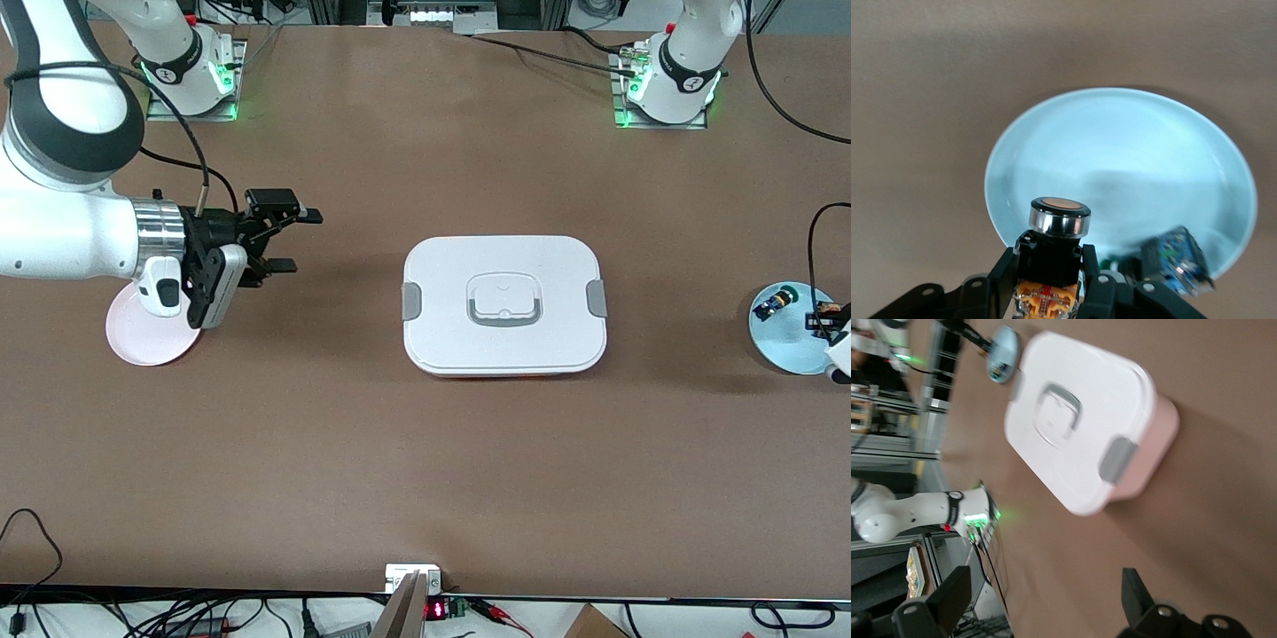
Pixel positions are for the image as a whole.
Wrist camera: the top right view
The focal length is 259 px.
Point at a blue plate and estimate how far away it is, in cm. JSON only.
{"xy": [1117, 153], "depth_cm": 17.9}
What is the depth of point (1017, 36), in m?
0.160
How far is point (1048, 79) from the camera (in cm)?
16.8
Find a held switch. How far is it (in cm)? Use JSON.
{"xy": [1176, 256], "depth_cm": 17.9}
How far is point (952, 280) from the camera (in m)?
0.305
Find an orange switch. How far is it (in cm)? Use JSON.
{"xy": [1057, 229], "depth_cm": 14.3}
